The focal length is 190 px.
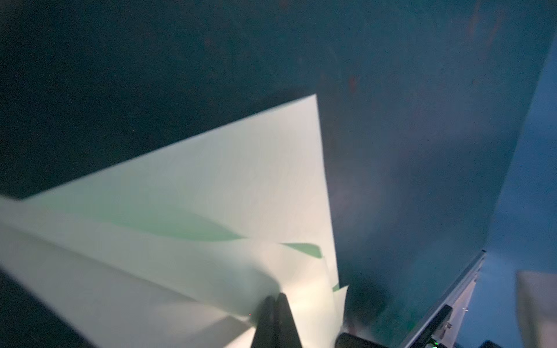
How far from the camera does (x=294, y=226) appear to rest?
9.2cm

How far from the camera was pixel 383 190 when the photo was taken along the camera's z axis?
0.423ft

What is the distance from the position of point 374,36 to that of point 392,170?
75 mm

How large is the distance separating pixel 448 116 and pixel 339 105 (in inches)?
4.99

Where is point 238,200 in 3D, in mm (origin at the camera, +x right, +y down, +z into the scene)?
(-14, 6, 73)

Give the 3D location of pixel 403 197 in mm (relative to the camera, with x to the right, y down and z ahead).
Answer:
(97, 10, 147)

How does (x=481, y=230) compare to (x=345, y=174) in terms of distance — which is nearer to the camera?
(x=345, y=174)

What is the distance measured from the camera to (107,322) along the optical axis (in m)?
0.060

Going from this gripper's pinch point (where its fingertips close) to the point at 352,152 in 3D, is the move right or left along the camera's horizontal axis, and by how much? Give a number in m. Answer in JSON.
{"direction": "right", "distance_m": 0.041}

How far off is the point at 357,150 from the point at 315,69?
4.7 centimetres

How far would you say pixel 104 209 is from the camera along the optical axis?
0.053m

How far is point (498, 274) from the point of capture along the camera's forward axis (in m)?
0.412

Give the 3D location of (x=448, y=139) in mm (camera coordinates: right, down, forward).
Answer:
(146, -35, 164)

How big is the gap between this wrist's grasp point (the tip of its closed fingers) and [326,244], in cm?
3.8

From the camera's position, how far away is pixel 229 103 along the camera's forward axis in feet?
0.208

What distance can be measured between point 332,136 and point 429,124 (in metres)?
0.098

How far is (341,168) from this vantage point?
10.1 centimetres

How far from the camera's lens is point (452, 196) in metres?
0.209

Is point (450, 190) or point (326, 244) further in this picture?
point (450, 190)

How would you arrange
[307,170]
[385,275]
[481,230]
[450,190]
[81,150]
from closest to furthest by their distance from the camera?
[81,150] → [307,170] → [385,275] → [450,190] → [481,230]

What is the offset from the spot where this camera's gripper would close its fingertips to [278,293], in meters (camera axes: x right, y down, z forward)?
(0.002, 0.000, 0.003)

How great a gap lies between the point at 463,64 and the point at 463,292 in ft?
1.491

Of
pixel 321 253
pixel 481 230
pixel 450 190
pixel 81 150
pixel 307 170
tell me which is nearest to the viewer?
pixel 81 150

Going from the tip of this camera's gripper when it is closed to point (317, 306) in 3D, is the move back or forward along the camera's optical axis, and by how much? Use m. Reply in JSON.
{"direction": "forward", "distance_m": 0.025}

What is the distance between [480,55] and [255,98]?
20.6 cm

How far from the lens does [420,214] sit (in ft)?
0.573

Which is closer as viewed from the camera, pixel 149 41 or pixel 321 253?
pixel 149 41
